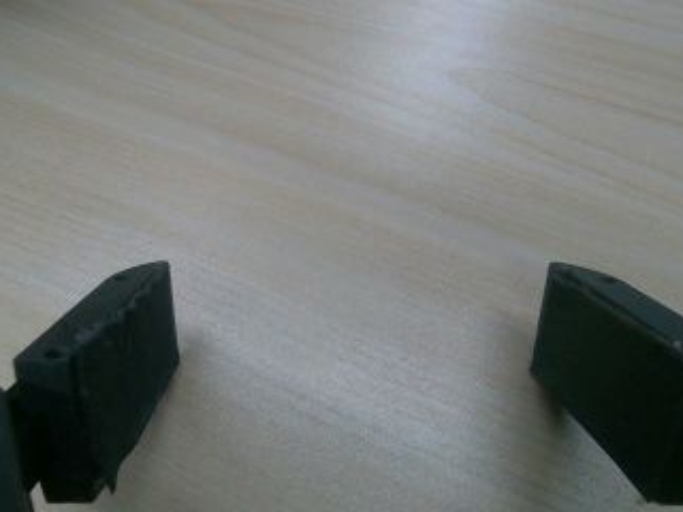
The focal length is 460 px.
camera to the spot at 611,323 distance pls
7 cm.

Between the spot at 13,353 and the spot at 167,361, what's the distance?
4 cm.

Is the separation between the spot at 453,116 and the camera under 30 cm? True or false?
True.

